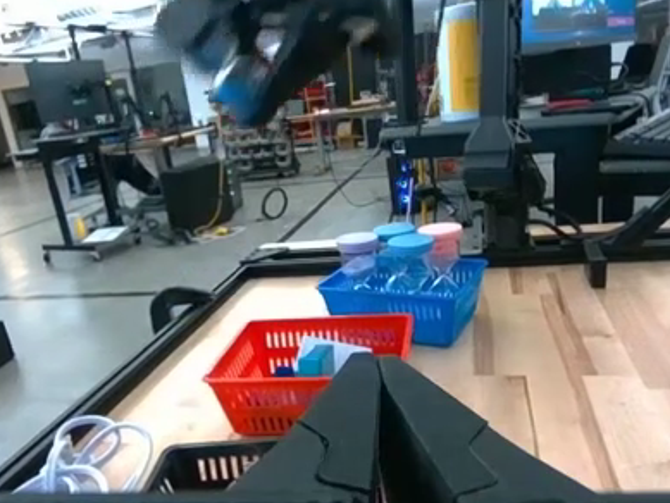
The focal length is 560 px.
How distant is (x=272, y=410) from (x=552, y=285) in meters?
0.368

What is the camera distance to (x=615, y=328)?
1.680 ft

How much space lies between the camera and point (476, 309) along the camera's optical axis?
1.930ft

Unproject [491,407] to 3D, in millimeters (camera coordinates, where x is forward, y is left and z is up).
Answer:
(417, -118, -118)

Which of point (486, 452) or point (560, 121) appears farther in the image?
point (560, 121)

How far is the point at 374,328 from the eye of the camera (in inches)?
19.28

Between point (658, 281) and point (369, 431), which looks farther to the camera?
point (658, 281)

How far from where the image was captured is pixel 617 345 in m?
0.481

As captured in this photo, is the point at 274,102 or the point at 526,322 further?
the point at 526,322

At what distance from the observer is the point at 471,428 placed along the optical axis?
0.072 metres

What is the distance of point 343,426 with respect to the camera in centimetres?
7.3

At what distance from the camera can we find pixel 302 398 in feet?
1.338

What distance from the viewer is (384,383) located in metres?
0.090

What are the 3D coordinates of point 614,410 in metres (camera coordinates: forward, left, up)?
(0.396, -0.200, -0.114)

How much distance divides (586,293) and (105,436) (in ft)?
1.588

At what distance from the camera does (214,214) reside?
3.773 metres

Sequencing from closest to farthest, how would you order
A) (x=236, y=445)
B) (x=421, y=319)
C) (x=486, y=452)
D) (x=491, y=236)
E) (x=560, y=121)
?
(x=486, y=452)
(x=236, y=445)
(x=421, y=319)
(x=491, y=236)
(x=560, y=121)

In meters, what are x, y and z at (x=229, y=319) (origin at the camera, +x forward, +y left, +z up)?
(0.649, 0.123, -0.080)

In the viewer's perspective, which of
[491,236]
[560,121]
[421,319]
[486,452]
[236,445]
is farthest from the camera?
[560,121]

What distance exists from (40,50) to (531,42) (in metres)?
4.421

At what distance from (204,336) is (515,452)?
57.6cm

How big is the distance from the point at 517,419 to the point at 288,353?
0.684ft

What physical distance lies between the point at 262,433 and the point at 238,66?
0.908ft
